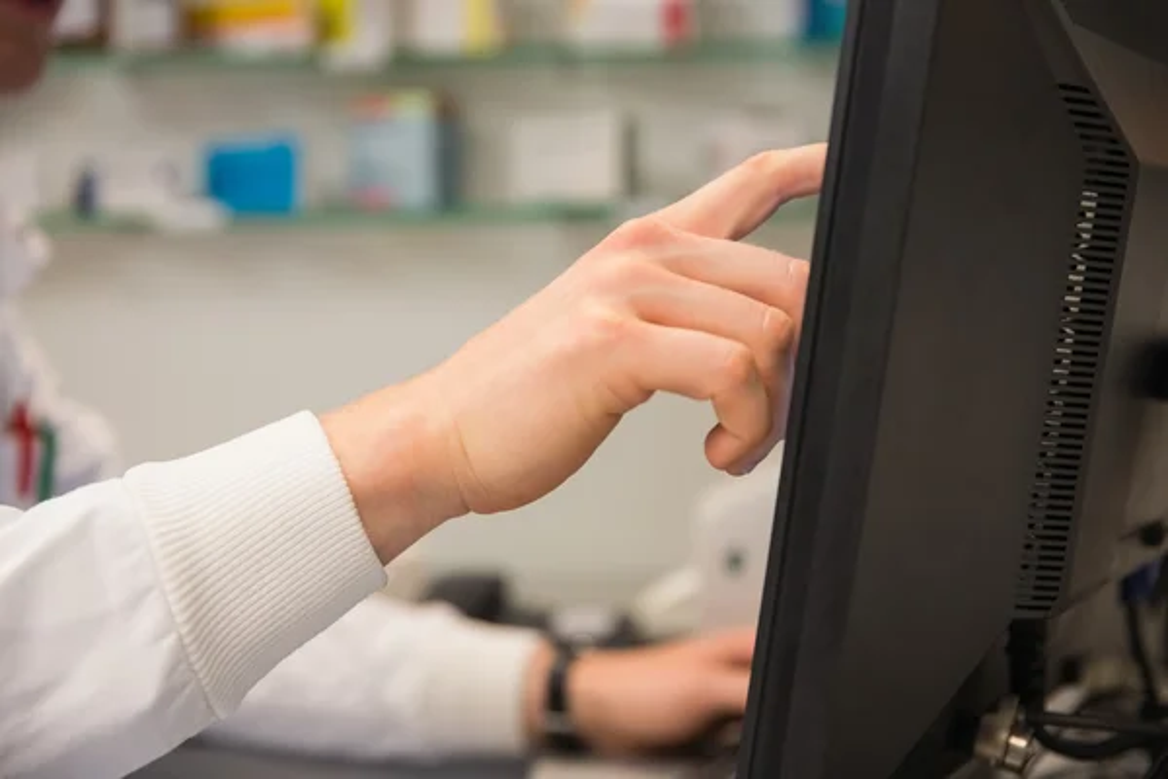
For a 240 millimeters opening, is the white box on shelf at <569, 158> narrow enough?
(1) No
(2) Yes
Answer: 2
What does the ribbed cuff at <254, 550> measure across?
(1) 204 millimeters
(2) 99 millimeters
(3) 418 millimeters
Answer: 2
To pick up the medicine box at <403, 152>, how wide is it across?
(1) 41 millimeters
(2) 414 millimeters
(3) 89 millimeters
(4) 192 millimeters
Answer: 3
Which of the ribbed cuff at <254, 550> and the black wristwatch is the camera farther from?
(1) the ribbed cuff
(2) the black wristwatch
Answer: 2
